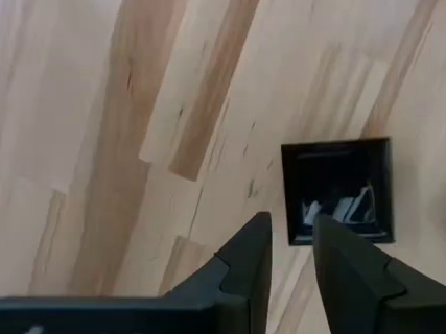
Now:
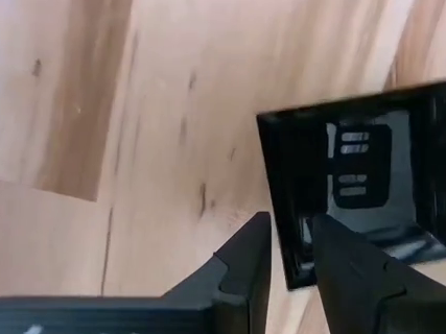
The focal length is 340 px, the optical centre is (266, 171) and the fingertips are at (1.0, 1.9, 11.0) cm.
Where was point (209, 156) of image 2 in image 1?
[257, 165]
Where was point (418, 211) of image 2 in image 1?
[376, 214]
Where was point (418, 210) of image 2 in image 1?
[376, 213]
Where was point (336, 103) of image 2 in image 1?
[328, 144]
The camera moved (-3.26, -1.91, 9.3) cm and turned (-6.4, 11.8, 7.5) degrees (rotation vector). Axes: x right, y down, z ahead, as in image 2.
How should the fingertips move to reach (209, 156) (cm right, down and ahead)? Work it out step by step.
In image 1: (257, 165)
Lens distortion: small
With the camera's turn undone = (257, 165) rotated by (6.4, -11.8, -7.5) degrees = (182, 132)
Disparity in x = 182 - 209 = -27 px
Pixels from centre = 182 - 266 = -84 px
Depth = (focal length * move right - pixels from centre * move ahead) / disparity = (340 * (-3.26) - (-84) * 9.3) / (-27) = (-1108.4 - (-781.2)) / (-27) = -327.2 / (-27) = 12.1 cm
Right of the camera = (x - centre x) * depth / focal length = (209 - 266) * 12.1 / 340 = -2.0 cm
Down from the camera = (y - centre y) * depth / focal length = (156 - 171) * 12.1 / 340 = -0.5 cm
From the fingertips = (right, down, depth) - fingertips = (-2.0, -0.5, 12.1) - (1.0, 1.9, 11.0) = (-3.0, -2.4, 1.1) cm
Between the fingers? no
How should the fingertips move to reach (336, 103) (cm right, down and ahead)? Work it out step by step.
In image 1: (328, 144)
Lens distortion: small
With the camera's turn undone = (328, 144) rotated by (6.4, -11.8, -7.5) degrees = (251, 103)
Disparity in x = 251 - 336 = -85 px
Pixels from centre = 251 - 266 = -15 px
Depth = (focal length * move right - pixels from centre * move ahead) / disparity = (340 * (-3.26) - (-15) * 9.3) / (-85) = (-1108.4 - (-139.5)) / (-85) = -968.9 / (-85) = 11.4 cm
Right of the camera = (x - centre x) * depth / focal length = (336 - 266) * 11.4 / 340 = 2.3 cm
Down from the camera = (y - centre y) * depth / focal length = (103 - 171) * 11.4 / 340 = -2.3 cm
From the fingertips = (right, down, depth) - fingertips = (2.3, -2.3, 11.4) - (1.0, 1.9, 11.0) = (1.3, -4.2, 0.4) cm
Between the fingers? no
